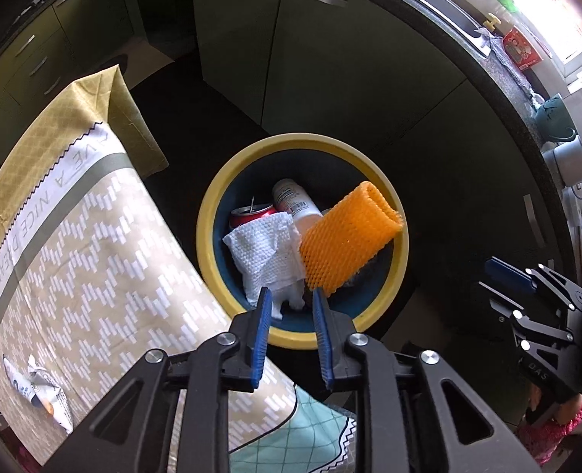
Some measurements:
So how far away from us is the spot at 253,154 in this picture, in centimeters? Answer: 23.6cm
Please report the distance between the lens and the spot at 475,326. Use centimeters. Answer: 76.7cm
Guess how far the spot at 464,299 is from the lens. Use centimeters. Answer: 71.2cm
Please compute the straight-line distance between the spot at 253,154 and the spot at 475,326. Use centimeters. Answer: 114.0cm
What distance is the spot at 328,58 from the camera at, in centimeters? Answer: 40.4cm
The spot at 219,269 to the spot at 481,245, how far, in centimeters? Answer: 62.0cm
